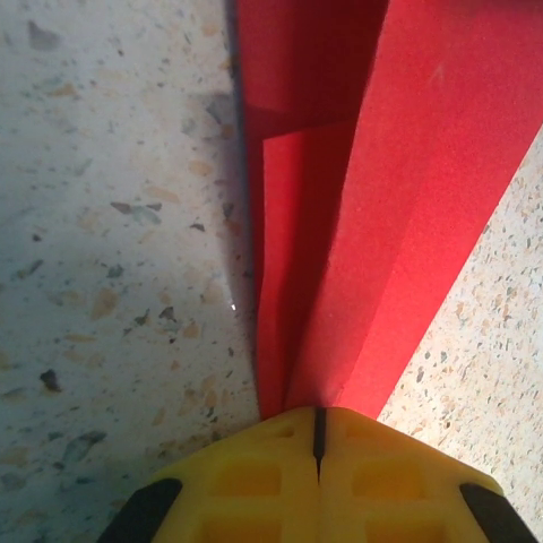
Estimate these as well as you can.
<question>Camera-to-red sheet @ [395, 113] range? A rough figure will do. Spell it out.</question>
<answer>Eight centimetres</answer>
<question>Need to know: does aligning with the red sheet require a leftward move of the jaws?</question>
<answer>No</answer>
